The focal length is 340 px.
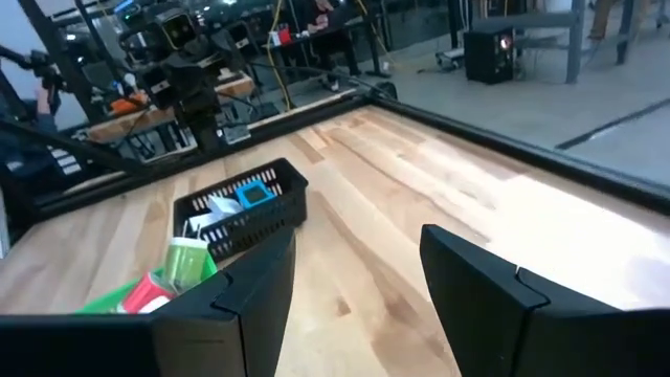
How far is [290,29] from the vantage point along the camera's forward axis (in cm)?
384.5

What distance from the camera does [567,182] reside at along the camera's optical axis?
14.44 inches

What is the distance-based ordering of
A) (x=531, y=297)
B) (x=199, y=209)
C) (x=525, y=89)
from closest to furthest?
(x=531, y=297) < (x=199, y=209) < (x=525, y=89)

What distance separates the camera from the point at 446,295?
0.087 m

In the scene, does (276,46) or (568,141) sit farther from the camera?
(276,46)

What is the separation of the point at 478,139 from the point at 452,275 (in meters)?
0.454

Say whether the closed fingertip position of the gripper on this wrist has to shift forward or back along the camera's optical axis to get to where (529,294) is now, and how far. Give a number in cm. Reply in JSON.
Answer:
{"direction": "back", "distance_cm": 4.7}

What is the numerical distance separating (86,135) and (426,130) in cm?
163.2

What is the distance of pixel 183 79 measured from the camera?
0.497m

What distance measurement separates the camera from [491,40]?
9.982 ft

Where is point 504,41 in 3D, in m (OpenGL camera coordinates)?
(1.528, 1.314, -3.036)

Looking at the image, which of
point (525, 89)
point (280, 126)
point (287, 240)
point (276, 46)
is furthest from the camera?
point (276, 46)

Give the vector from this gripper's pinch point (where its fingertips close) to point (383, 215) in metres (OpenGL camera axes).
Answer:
(0.048, -0.013, -0.290)

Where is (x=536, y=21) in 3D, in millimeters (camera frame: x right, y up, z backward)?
(1780, 1460, -2964)

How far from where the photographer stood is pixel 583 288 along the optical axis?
0.254m

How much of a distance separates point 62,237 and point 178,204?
0.969ft

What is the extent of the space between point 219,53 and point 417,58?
470.4cm

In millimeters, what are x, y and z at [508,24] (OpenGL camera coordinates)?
(1570, 1468, -3041)

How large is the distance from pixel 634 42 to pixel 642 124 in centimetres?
174.1

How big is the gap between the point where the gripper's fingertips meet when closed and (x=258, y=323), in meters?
0.048

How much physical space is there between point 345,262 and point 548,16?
350.1 cm

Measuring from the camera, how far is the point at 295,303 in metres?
0.313

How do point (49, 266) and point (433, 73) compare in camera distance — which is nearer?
point (49, 266)

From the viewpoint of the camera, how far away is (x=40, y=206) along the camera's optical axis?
66.3 centimetres

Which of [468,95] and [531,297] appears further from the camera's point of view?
[468,95]

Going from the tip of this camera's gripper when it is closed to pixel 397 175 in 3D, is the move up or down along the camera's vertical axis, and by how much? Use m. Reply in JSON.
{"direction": "up", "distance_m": 0.036}

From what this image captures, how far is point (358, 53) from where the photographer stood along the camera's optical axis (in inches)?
177.05
